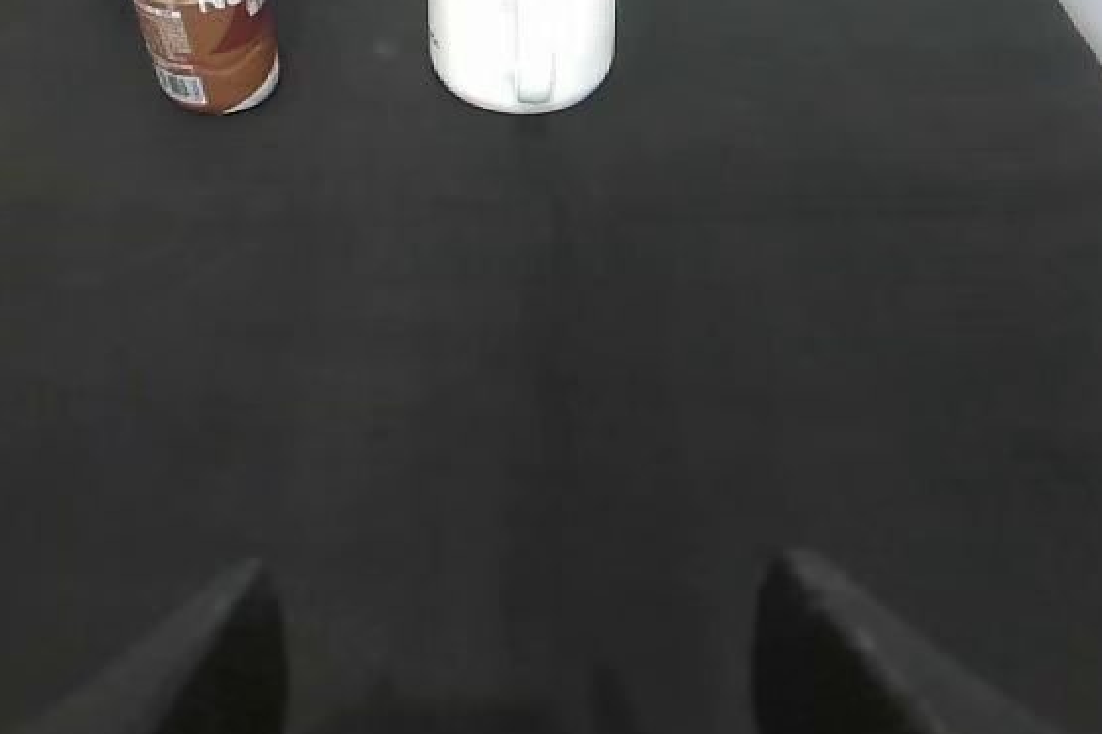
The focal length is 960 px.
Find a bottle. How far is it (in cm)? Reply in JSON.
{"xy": [207, 38], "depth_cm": 41.7}
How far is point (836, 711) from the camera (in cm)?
9.2
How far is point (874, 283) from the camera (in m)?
0.365
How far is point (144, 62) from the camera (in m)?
0.457
